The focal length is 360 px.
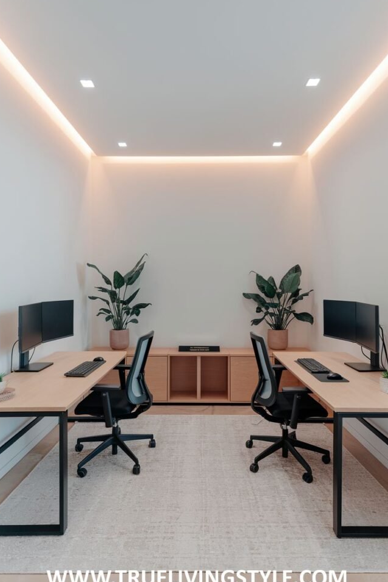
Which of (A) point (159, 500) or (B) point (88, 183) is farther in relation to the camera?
(B) point (88, 183)

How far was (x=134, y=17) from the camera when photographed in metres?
2.33

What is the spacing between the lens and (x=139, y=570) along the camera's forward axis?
76.3 inches

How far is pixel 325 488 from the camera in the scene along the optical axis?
8.86 feet

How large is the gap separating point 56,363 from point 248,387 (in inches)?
93.1

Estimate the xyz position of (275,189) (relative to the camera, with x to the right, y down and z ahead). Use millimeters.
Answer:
(1149, -1426, 5048)

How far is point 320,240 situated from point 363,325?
176 cm

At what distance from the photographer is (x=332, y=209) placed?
4.10 metres

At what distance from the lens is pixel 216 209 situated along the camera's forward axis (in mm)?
5064

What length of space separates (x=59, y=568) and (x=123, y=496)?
0.69 metres

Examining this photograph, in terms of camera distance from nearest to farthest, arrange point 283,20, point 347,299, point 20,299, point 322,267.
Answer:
point 283,20 → point 20,299 → point 347,299 → point 322,267

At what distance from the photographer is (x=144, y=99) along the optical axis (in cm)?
335

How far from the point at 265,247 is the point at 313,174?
1.16m

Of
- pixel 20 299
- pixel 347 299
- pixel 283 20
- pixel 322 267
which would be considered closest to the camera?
pixel 283 20

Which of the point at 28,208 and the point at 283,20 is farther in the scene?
the point at 28,208

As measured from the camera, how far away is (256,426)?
3.89m

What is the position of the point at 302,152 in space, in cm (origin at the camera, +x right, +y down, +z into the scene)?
(143, -183, 474)

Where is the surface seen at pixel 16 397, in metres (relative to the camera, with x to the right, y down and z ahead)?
(-1.11, 0.66, 2.30)

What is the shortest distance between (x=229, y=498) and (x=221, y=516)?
21 centimetres

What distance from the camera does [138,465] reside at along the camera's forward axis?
9.56 ft

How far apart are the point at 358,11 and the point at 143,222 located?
11.2 feet

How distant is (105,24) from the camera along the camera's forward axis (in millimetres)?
2389
